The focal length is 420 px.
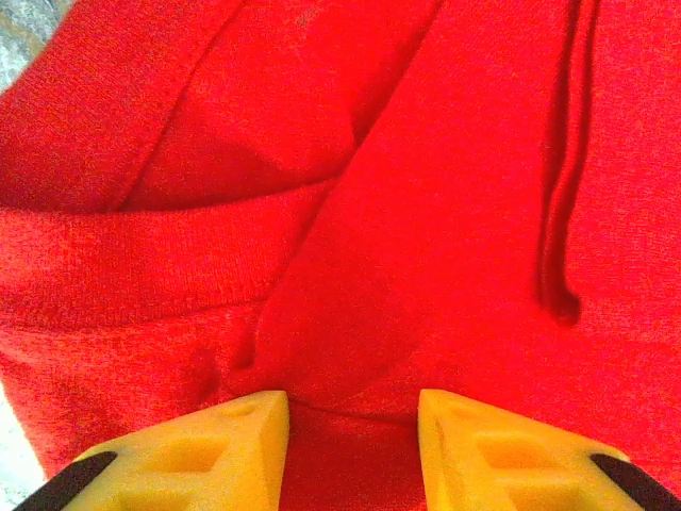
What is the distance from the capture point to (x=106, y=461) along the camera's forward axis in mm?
61

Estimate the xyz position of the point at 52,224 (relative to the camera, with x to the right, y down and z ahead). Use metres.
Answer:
(-0.055, -0.006, 0.078)

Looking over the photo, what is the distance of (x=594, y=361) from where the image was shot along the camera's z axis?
0.310 ft

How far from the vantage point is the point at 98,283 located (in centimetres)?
8.2

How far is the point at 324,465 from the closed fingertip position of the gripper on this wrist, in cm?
1.4

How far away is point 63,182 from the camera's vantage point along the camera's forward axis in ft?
0.269

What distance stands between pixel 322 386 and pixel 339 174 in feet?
0.149

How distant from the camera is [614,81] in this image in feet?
0.278

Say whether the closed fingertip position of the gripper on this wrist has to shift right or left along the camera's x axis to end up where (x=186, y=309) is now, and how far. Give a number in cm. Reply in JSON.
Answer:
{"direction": "left", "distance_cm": 3.3}

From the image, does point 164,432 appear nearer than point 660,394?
Yes

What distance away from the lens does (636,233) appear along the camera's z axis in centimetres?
8.9

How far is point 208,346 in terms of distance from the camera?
0.285ft

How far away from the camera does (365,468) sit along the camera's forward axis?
94 millimetres

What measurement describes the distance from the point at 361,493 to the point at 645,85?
107 millimetres

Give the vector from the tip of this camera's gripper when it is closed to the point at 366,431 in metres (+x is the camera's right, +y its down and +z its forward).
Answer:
(0.003, 0.005, 0.002)

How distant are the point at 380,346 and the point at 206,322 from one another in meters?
0.036

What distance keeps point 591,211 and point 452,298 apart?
3.4cm

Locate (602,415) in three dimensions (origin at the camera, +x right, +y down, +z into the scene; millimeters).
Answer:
(60, 37, 97)

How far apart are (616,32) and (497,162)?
0.035 metres

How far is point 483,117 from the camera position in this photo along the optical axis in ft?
0.278

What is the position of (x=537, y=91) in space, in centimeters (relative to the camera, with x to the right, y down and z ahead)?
(4.0, -3.4, 8.5)
